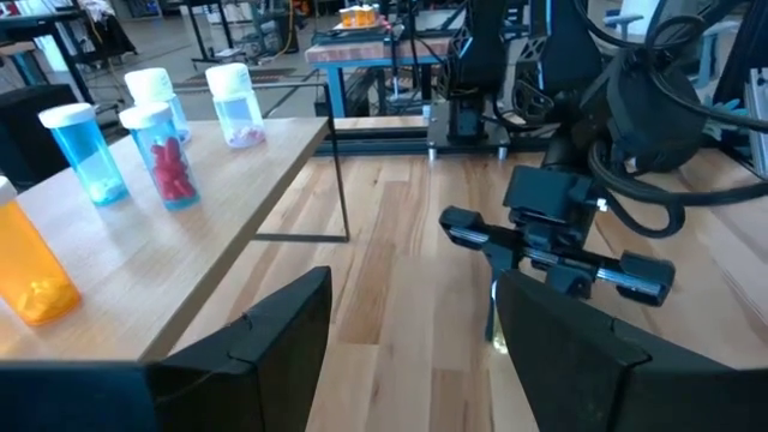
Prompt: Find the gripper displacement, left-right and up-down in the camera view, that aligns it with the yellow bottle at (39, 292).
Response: 7 in to the left, then 1 in down

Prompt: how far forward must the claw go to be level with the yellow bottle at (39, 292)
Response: around 2 in

